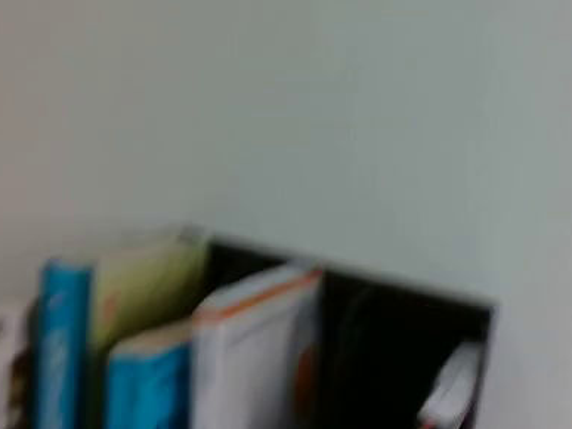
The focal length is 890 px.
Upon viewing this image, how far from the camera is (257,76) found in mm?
636

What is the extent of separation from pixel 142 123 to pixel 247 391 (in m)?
0.226

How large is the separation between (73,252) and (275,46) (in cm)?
22.3

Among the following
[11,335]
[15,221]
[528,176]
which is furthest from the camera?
[15,221]

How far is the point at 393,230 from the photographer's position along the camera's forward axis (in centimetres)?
62.2

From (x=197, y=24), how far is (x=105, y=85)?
84 millimetres

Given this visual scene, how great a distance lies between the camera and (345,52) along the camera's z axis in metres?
0.614

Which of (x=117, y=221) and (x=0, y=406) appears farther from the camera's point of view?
(x=117, y=221)

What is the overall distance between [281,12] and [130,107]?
134 millimetres

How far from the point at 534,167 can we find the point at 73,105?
13.38 inches

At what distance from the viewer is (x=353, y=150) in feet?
2.042

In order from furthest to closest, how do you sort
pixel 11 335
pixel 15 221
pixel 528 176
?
pixel 15 221, pixel 528 176, pixel 11 335

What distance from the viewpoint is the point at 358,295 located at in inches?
24.80

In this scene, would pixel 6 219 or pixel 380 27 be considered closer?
pixel 380 27

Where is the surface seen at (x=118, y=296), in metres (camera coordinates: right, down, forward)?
(-0.100, 0.049, 0.550)

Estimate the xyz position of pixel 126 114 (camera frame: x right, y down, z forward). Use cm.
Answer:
(-11.7, -7.4, 67.0)

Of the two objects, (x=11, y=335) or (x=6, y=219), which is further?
(x=6, y=219)

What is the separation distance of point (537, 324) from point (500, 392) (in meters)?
0.055

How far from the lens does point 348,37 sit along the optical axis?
0.612 m

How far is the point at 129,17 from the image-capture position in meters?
0.658

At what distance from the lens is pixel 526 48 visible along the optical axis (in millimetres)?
576

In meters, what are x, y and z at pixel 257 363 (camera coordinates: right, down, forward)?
(-0.017, 0.091, 0.556)

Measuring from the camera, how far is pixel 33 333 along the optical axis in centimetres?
50.7
